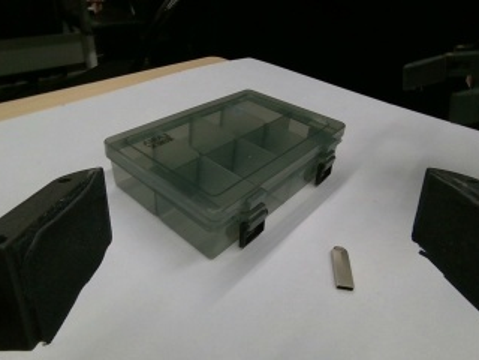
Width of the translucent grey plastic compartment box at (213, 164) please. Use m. 0.206 m
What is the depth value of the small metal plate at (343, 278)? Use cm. 23.6 cm
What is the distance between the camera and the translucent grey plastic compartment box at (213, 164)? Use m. 0.269 m
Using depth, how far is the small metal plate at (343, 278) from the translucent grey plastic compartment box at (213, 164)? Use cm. 13.3 cm
